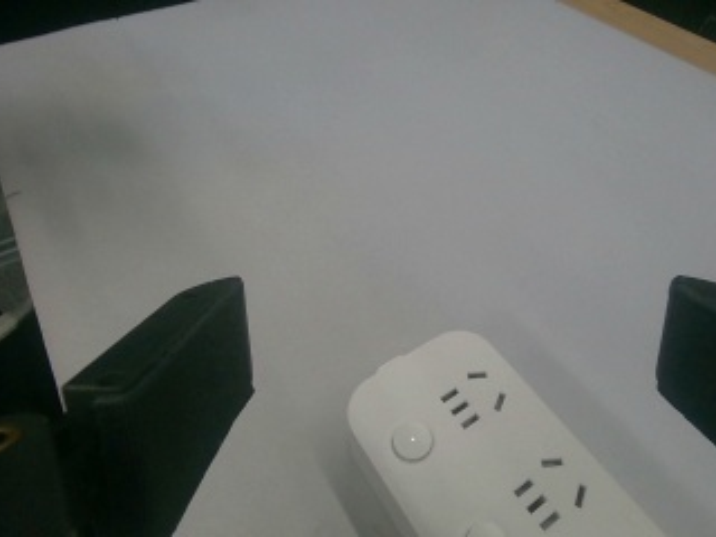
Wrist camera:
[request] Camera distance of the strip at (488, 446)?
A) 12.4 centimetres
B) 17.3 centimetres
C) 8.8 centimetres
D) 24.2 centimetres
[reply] B)
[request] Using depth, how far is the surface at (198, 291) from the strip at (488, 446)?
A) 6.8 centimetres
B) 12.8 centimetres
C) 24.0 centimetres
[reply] B)
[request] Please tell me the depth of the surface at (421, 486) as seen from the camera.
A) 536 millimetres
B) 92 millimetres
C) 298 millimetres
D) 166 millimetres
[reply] D)
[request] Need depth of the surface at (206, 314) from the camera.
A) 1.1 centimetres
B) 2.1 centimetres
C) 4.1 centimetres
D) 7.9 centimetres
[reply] D)
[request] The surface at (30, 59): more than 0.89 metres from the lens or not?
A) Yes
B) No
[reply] B)
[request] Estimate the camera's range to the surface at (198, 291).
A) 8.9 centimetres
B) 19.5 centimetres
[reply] A)
